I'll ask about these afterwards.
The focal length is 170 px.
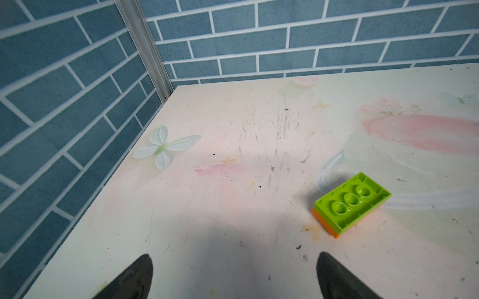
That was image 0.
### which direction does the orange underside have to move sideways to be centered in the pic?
left

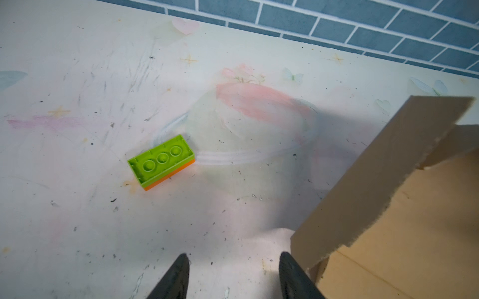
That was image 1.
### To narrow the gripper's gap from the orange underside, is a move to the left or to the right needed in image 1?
left

